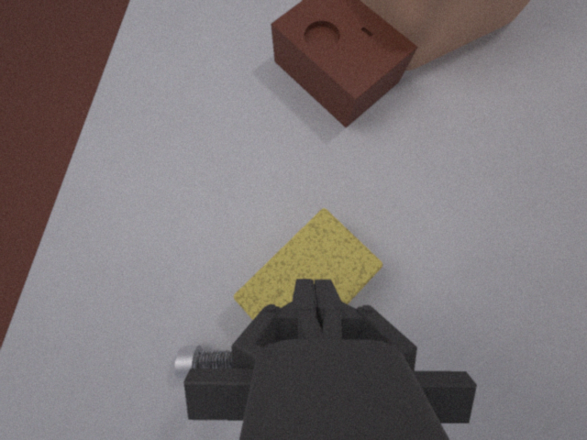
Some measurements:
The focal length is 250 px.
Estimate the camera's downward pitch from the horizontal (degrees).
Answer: Roughly 78°
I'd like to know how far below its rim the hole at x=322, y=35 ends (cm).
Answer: Roughly 0.6 centimetres
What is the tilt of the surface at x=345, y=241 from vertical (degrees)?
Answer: Roughly 90°
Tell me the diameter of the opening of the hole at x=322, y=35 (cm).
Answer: Roughly 3.4 centimetres
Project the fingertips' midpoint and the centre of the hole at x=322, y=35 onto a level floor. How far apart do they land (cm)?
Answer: Roughly 23.0 centimetres
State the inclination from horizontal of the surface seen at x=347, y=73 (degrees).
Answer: Roughly 0°
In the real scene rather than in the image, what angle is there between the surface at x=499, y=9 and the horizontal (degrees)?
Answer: Roughly 90°
